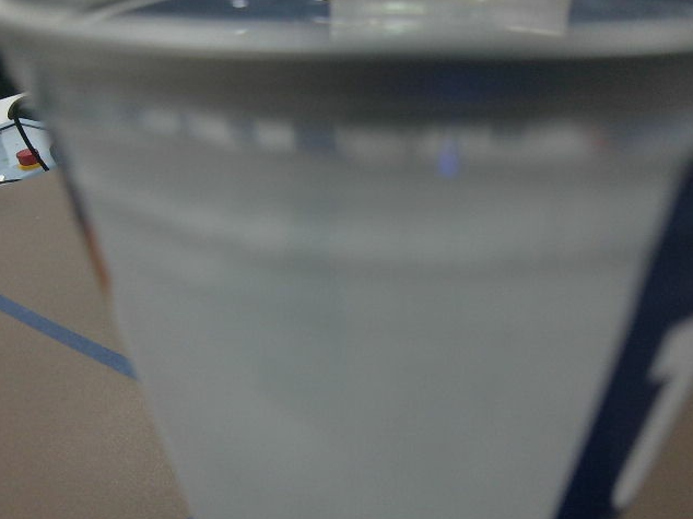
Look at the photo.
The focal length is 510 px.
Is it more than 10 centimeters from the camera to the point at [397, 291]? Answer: yes
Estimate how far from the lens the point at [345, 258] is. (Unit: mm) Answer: 232 millimeters.
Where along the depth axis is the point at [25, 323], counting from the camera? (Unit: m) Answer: Estimated at 0.330 meters.
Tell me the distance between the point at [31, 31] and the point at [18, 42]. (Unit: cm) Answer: Best guess: 1.8 centimeters.
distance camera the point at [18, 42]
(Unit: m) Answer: I'd estimate 0.296 meters.
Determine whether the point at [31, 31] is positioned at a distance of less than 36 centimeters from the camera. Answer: yes
